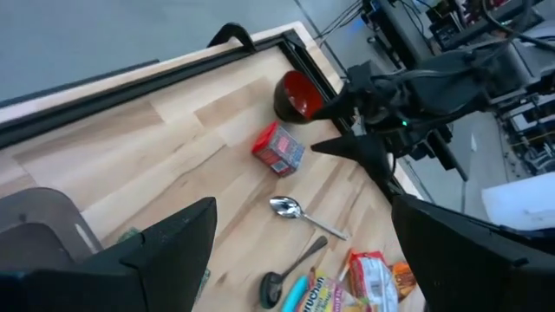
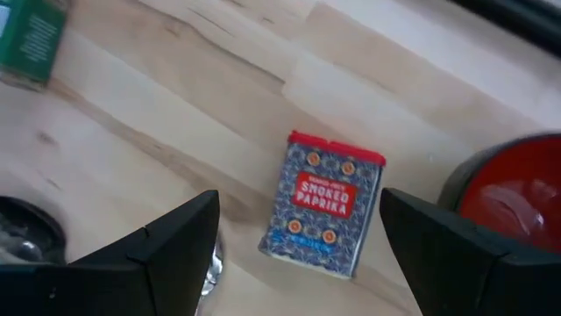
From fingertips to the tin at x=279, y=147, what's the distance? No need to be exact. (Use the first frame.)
The tin at x=279, y=147 is located 39 cm from the end effector's fingertips.
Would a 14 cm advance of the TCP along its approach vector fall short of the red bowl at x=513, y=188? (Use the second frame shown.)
No.
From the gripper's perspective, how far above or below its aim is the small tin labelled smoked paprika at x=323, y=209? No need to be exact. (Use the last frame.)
Looking through the wrist camera, the vertical separation between the gripper's forward line and the small tin labelled smoked paprika at x=323, y=209 is 4 cm down.
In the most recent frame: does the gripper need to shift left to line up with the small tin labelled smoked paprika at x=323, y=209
No.
